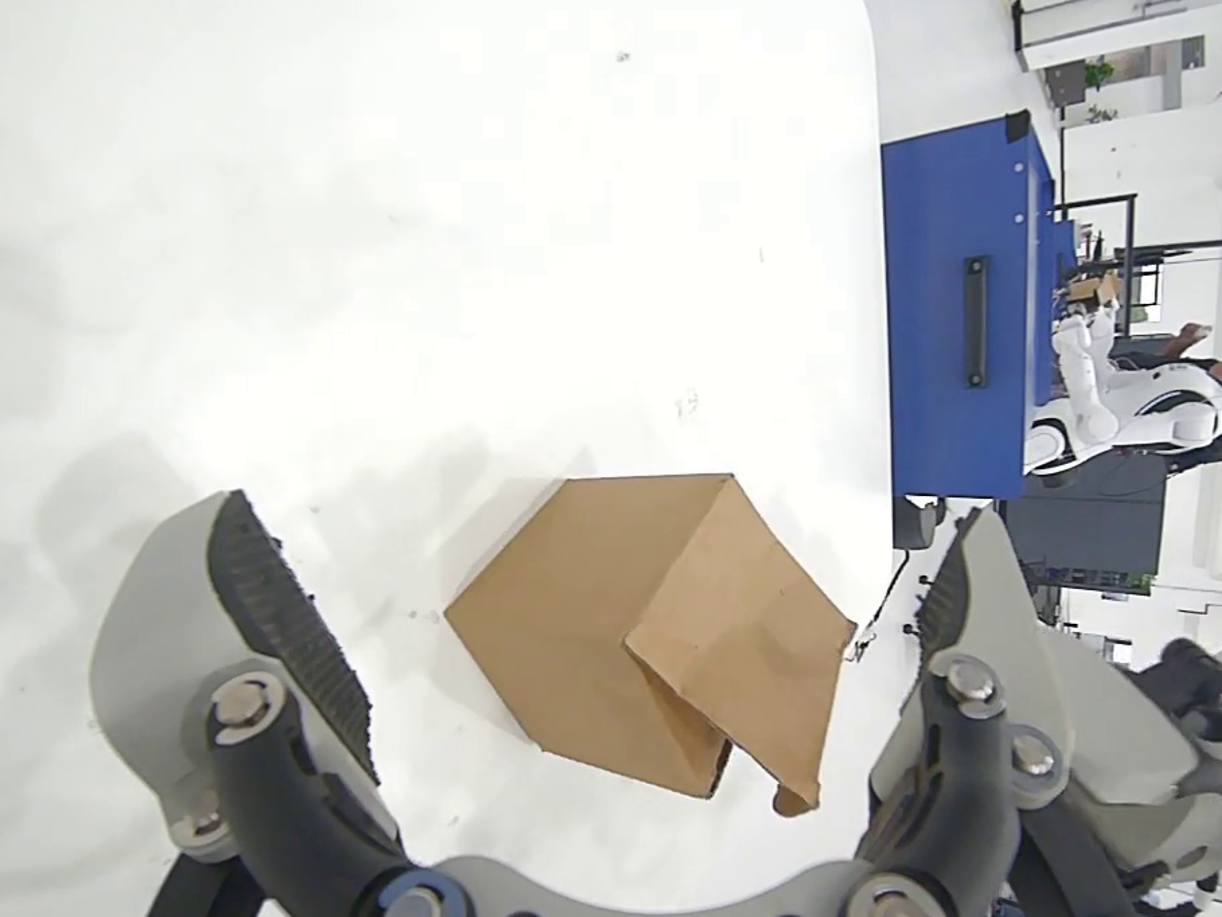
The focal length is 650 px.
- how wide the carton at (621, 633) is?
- about 14.0 centimetres
